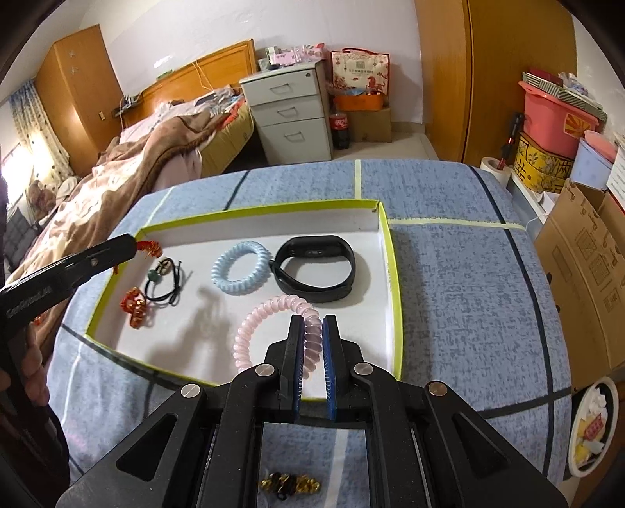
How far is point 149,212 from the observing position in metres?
0.326

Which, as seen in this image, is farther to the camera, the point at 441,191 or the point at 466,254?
the point at 441,191

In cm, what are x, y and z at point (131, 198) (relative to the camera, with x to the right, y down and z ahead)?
(-53.9, -19.4, 55.7)

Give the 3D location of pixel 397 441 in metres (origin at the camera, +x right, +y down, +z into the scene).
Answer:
(0.021, 0.043, 0.043)

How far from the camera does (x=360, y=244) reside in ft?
0.659

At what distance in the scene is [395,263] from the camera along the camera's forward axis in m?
0.146

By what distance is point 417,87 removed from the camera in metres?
1.141

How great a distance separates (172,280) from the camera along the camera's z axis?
0.217m

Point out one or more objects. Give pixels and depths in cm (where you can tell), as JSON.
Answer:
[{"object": "black wristband", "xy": [316, 270], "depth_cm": 19.2}, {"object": "pink coil band", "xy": [263, 313]}, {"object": "light blue coil band", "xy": [240, 274]}, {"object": "green bead", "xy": [153, 275], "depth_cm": 21.7}]

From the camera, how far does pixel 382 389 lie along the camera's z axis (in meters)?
0.063

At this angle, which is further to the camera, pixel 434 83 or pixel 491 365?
pixel 434 83

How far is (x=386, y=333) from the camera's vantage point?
149 millimetres

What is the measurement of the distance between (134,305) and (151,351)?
52mm

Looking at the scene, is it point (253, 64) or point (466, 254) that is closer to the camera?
point (466, 254)

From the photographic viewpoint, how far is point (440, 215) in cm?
20.4

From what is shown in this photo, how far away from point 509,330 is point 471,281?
5.0 cm

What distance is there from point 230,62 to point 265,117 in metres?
0.612

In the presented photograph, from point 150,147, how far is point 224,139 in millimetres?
387
